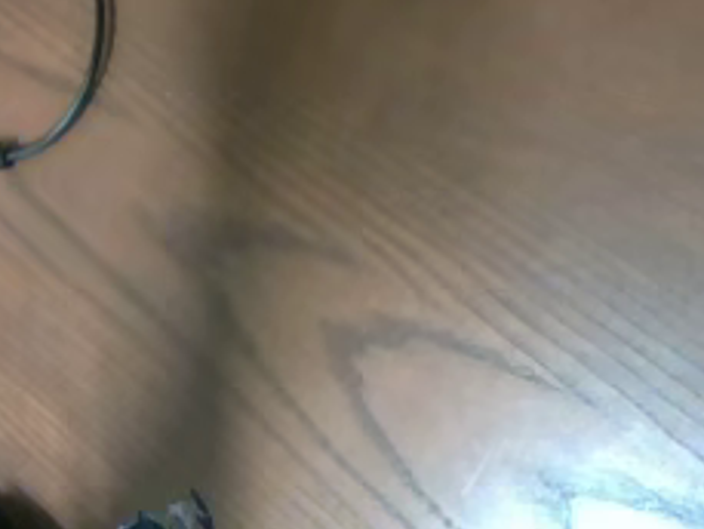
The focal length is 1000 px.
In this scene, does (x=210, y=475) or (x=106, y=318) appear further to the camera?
(x=106, y=318)

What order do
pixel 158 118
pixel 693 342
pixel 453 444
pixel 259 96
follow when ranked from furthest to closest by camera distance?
pixel 158 118, pixel 259 96, pixel 453 444, pixel 693 342

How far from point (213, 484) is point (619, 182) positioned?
231 millimetres

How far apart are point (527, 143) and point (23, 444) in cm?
30.3

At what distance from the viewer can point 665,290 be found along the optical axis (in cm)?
36.3

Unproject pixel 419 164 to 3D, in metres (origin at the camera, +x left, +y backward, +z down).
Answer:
(-0.030, -0.423, -0.042)

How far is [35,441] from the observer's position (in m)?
0.532

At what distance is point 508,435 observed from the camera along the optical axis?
396mm

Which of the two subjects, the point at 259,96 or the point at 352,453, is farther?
the point at 259,96

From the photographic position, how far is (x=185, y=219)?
48.7cm

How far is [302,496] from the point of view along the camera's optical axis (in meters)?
0.447

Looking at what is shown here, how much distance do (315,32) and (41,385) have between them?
225 millimetres

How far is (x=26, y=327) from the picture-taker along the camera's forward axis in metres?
0.539

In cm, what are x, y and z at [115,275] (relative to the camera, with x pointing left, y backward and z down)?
(10.9, -50.9, 0.5)

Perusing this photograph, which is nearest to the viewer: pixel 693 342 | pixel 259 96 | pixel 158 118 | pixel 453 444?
pixel 693 342

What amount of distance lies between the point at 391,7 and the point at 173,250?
154mm

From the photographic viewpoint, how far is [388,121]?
431 millimetres

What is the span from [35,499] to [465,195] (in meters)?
0.273

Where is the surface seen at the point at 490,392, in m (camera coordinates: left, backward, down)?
(-0.057, -0.401, 0.051)

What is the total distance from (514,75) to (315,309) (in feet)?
0.439

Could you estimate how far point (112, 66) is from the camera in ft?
1.692

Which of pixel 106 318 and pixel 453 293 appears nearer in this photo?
pixel 453 293

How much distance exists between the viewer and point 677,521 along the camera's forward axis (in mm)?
358
